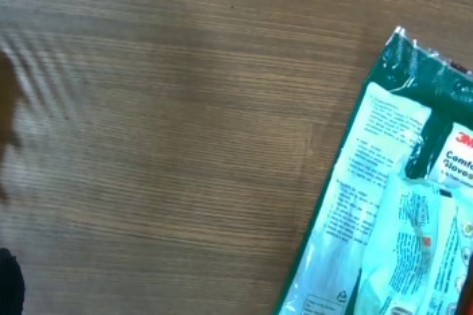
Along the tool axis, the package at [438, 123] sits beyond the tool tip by 22.1 cm.
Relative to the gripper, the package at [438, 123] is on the right.
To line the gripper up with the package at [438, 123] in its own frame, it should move 12.6 cm to the right and 7.5 cm down.
